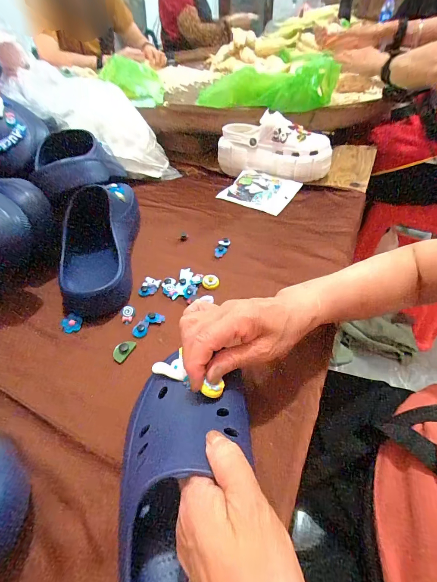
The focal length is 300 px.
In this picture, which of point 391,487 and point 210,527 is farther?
point 391,487

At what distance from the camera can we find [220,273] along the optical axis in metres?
0.46

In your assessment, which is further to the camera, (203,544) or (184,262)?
(184,262)

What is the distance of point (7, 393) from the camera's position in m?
0.33

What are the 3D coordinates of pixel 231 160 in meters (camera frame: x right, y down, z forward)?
(0.029, -0.300, 0.692)

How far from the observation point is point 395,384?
3.392 feet

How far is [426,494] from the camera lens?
260 millimetres

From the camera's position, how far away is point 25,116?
0.56 meters

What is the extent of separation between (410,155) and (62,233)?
0.82 metres

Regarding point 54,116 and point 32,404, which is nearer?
point 32,404

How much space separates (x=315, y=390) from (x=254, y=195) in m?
0.41

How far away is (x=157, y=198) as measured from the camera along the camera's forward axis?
2.115 ft

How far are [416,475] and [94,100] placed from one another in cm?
78.4

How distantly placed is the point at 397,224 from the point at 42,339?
987 millimetres

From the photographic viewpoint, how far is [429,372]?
1.03 meters

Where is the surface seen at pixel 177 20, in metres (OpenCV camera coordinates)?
(-0.233, -1.532, 1.712)

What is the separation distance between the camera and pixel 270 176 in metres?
0.63

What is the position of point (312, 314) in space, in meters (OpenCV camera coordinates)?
(0.089, 0.022, 0.286)

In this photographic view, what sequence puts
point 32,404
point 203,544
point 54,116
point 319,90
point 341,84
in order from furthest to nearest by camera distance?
point 341,84
point 319,90
point 54,116
point 32,404
point 203,544

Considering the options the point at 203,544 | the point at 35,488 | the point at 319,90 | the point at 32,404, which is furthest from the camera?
the point at 319,90

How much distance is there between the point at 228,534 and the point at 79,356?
0.930 feet

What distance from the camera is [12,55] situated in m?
0.76

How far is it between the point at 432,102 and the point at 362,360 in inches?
29.89
